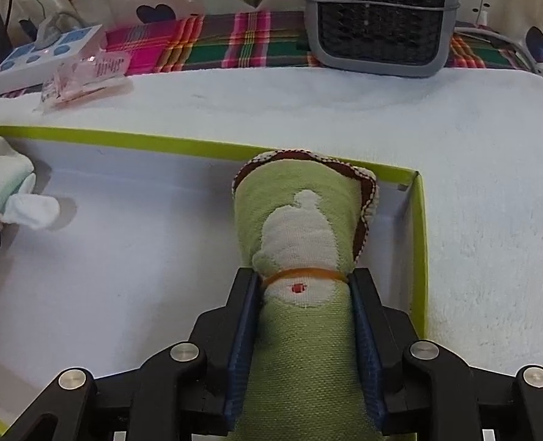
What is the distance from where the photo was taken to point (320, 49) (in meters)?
0.271

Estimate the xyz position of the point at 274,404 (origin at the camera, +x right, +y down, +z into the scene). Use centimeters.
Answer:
(0.0, 4.8, 9.0)

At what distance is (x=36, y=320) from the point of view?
0.152 metres

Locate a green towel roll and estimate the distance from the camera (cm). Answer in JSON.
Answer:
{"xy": [302, 362], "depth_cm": 9.5}

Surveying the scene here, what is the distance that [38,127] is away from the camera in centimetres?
19.8

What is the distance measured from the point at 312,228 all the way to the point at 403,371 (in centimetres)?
5.6

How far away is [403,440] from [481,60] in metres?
0.343

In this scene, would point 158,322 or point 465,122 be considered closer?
point 158,322

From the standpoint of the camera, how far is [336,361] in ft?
0.309

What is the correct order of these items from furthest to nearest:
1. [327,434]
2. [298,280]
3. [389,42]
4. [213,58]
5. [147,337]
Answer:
[213,58] > [389,42] > [147,337] > [298,280] > [327,434]

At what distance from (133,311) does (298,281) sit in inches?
3.36

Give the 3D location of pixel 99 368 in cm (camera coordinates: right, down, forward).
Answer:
(-7.3, 6.3, 13.8)

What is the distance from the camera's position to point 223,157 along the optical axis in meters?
0.171

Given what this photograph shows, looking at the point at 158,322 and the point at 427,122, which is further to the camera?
the point at 427,122

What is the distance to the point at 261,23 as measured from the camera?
0.361m

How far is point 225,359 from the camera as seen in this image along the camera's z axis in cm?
7.9

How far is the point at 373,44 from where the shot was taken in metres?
0.253

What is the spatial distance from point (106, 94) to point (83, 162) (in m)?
0.110
